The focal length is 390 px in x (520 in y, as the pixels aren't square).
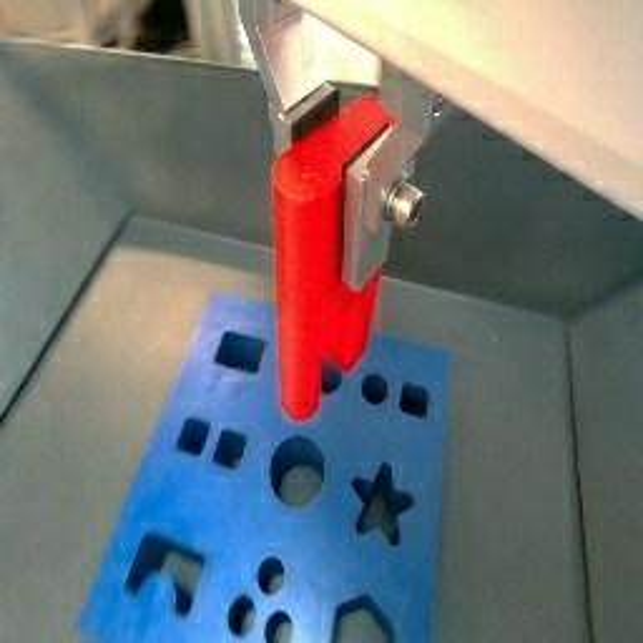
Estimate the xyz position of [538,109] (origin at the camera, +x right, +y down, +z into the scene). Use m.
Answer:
(0.037, -0.026, 0.064)

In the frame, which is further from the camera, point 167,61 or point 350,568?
point 167,61

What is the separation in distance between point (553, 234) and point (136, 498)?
40.8 centimetres

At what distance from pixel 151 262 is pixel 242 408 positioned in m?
0.230

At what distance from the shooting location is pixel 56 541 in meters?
0.334

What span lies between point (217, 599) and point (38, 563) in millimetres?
177

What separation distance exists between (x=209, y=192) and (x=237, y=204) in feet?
0.114

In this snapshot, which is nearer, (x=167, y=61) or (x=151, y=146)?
(x=167, y=61)

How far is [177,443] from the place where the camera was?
0.318 m

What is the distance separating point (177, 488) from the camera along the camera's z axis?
301 millimetres

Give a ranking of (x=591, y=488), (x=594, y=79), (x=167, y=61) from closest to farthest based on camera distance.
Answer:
(x=594, y=79)
(x=591, y=488)
(x=167, y=61)

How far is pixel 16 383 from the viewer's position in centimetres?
39.9

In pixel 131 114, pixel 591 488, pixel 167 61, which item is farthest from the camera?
pixel 131 114

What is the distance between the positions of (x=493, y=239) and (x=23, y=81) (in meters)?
0.527

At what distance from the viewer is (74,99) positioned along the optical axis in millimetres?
439

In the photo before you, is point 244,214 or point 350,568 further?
point 244,214

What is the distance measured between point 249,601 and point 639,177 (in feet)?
0.923

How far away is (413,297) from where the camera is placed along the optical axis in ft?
1.429

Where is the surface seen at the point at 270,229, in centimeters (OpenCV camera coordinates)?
(-5.3, -8.1, 46.5)

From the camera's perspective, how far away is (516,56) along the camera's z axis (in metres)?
0.064

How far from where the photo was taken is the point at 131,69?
0.402 meters

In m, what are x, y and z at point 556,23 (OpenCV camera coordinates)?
(0.038, -0.035, 0.061)

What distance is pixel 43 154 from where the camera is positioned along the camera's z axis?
452 mm
